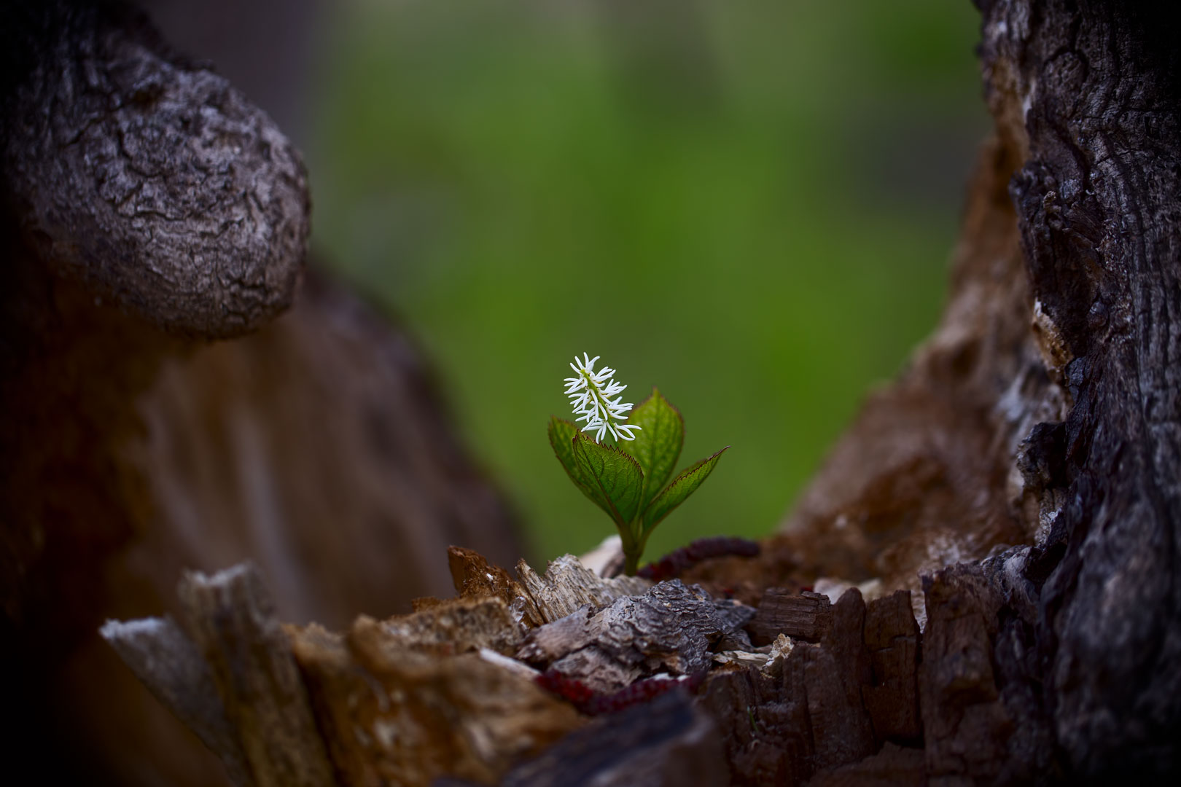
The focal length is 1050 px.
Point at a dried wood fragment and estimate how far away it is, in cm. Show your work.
Position in the image: (636, 636)
Opposite edges: (520, 657), (751, 613)
Span in the image = sqrt((751 - 520)**2 + (657 - 613)**2) = 235 px
Physical span ~ 6.0 cm
Depth = focal length * physical span / span in the image = 1050 * 6.0 / 235 = 26.8 cm
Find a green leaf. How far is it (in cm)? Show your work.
Position in the image: (655, 441)
Opposite edges: (646, 505), (658, 390)
Span in the image = sqrt((658 - 646)**2 + (505 - 390)**2) = 116 px
Physical span ~ 3.3 cm
Depth = focal length * physical span / span in the image = 1050 * 3.3 / 116 = 29.9 cm
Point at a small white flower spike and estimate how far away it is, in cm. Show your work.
Position in the image: (598, 400)
Opposite edges: (574, 356), (621, 439)
Span in the image = sqrt((621 - 574)**2 + (439 - 356)**2) = 95 px
Physical span ~ 2.6 cm
Depth = focal length * physical span / span in the image = 1050 * 2.6 / 95 = 28.7 cm
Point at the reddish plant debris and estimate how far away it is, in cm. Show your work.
Position in the image: (615, 697)
Opposite edges: (537, 684), (700, 683)
Span in the image = sqrt((700 - 537)**2 + (684 - 683)**2) = 163 px
Physical span ~ 3.8 cm
Depth = focal length * physical span / span in the image = 1050 * 3.8 / 163 = 24.5 cm
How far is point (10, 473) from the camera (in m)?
0.350
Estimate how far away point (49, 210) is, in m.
0.298
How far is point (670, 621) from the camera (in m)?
0.271
